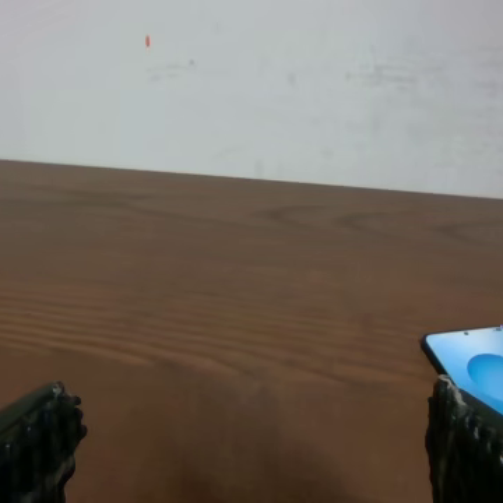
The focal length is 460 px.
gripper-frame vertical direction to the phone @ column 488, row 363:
down
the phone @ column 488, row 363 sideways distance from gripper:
right: 6.5 in
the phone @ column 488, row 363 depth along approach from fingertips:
7.2 in
